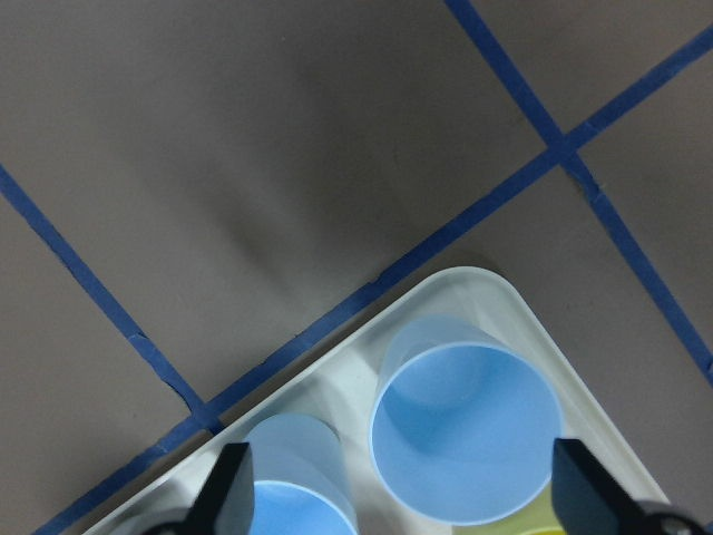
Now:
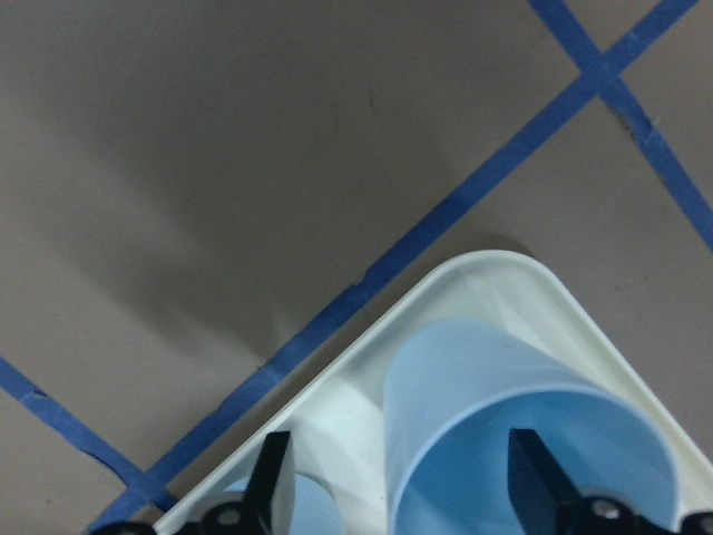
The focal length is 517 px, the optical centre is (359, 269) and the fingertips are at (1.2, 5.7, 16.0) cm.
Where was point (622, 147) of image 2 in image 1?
[576, 203]
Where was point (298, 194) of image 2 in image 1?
[337, 214]
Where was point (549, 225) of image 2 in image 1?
[518, 254]
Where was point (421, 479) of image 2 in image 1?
[397, 417]
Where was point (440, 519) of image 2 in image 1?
[410, 449]
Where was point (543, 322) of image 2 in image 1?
[508, 326]
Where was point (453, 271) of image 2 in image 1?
[442, 279]
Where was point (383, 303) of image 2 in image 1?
[391, 298]
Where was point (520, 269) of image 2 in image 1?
[492, 283]
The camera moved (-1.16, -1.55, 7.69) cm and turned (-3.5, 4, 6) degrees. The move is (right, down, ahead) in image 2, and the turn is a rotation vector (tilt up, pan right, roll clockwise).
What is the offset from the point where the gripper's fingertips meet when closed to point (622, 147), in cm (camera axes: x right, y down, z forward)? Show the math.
Match in image 1: (576, 203)
Lens distortion: small
With the camera's turn undone = (576, 203) rotated by (3.5, -4, -6) degrees = (527, 153)
Parallax in x = 527 - 622 = -95 px
Pixels from centre = 527 - 359 = 168 px
Depth = (focal length × move right - pixels from centre × move ahead) / parallax = (517 × (-1.16) - 168 × 7.69) / (-95) = (-599.72 - 1291.92) / (-95) = -1891.64 / (-95) = 19.9 cm
Right of the camera = (x - centre x) × depth / focal length = (622 - 359) × 19.9 / 517 = 10.1 cm
Down from the camera = (y - centre y) × depth / focal length = (147 - 269) × 19.9 / 517 = -4.7 cm
Offset = (right, down, depth) - fingertips = (10.1, -4.7, 19.9) - (1.2, 5.7, 16.0) = (8.9, -10.4, 3.9) cm
Between the fingers? no
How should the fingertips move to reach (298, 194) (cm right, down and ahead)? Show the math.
Match in image 1: (337, 214)
Lens distortion: small
With the camera's turn undone = (337, 214) rotated by (3.5, -4, -6) degrees = (293, 186)
Parallax in y = 186 - 194 = -8 px, too small to triangulate
Depth by eye ≈ 19.1 cm
Right of the camera = (x - centre x) × depth / focal length = (298 - 359) × 19.1 / 517 = -2.3 cm
Down from the camera = (y - centre y) × depth / focal length = (194 - 269) × 19.1 / 517 = -2.8 cm
Offset = (right, down, depth) - fingertips = (-2.3, -2.8, 19.1) - (1.2, 5.7, 16.0) = (-3.5, -8.5, 3.1) cm
Between the fingers? no
